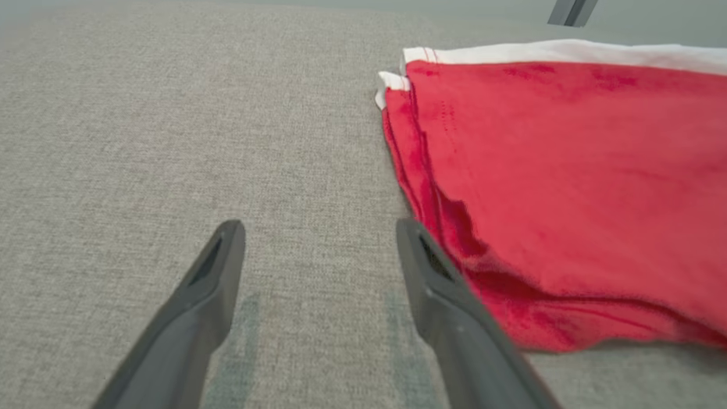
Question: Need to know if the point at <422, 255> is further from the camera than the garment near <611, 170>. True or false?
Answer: False.

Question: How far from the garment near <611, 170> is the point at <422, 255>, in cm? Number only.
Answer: 11.1

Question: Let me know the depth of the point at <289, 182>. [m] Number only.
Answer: 0.159

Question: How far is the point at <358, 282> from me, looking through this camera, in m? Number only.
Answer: 0.131

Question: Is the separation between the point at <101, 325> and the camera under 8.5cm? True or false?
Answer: False.

